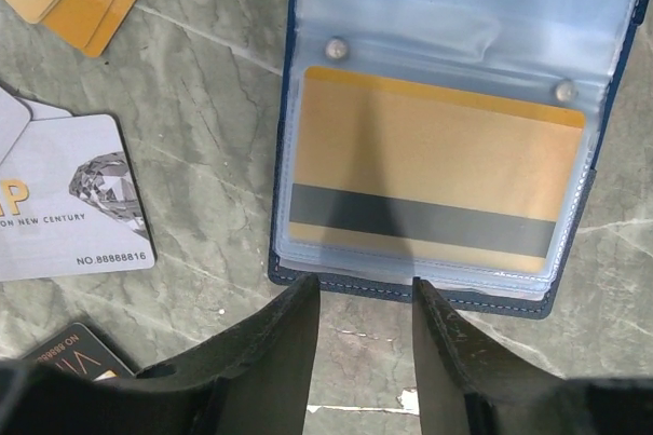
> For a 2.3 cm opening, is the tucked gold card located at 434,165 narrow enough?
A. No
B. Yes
A
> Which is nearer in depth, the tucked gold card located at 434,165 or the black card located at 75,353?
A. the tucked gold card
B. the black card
A
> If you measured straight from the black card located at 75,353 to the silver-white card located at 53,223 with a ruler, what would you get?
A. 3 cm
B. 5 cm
B
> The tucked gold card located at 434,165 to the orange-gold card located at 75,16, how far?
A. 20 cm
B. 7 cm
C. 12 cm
C
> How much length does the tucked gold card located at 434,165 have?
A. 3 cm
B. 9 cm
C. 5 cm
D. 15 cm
B
